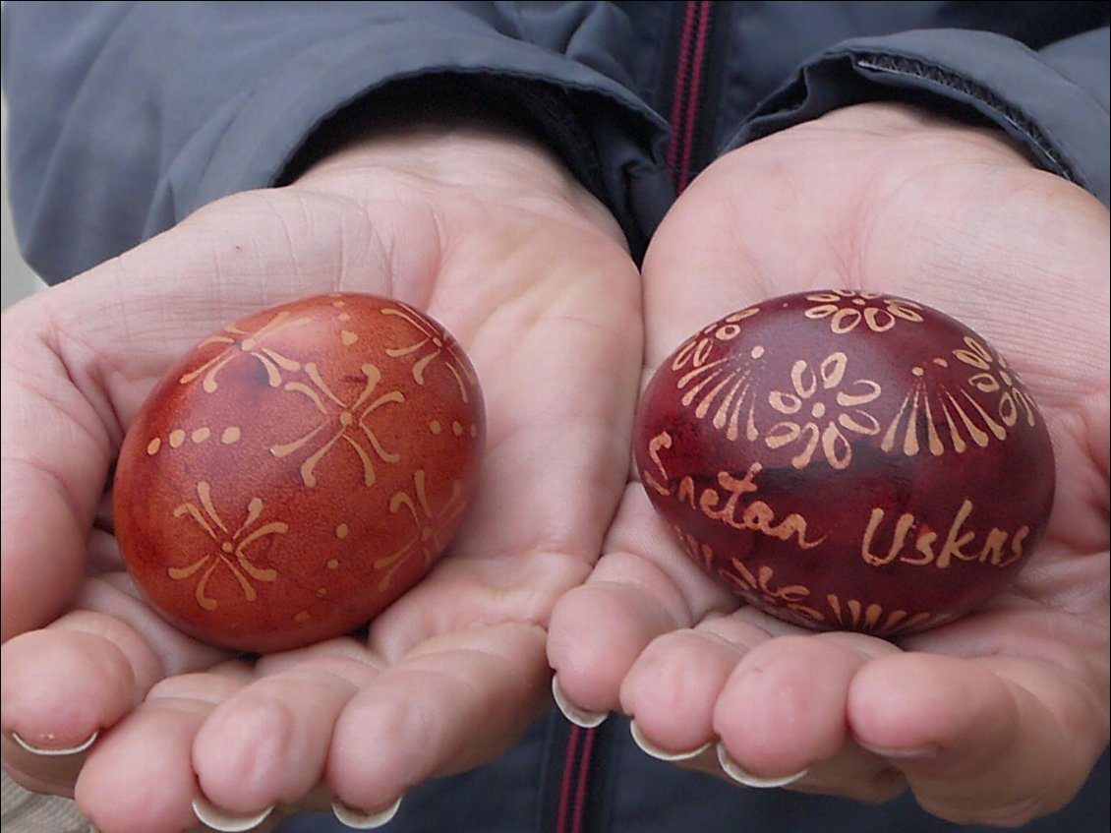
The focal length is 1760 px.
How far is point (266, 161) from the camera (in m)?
0.29
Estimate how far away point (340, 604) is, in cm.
24.2
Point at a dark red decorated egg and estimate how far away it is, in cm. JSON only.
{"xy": [848, 460], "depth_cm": 23.4}
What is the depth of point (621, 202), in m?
0.33
